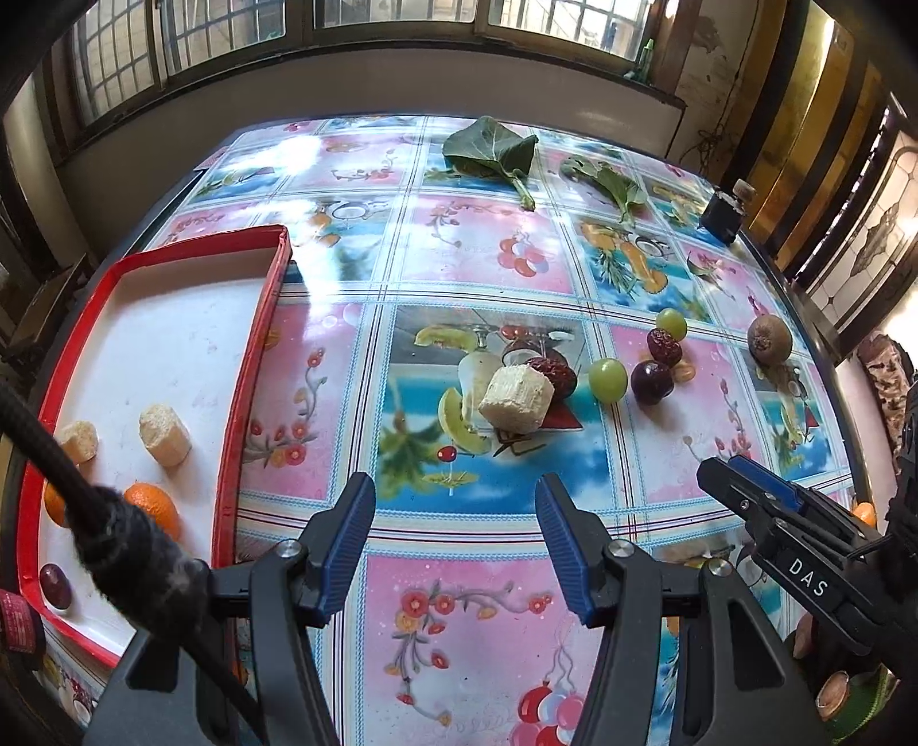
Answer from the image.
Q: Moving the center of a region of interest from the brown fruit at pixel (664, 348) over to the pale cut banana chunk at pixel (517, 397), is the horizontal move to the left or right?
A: Left.
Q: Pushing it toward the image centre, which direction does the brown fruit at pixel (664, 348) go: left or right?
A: Left.
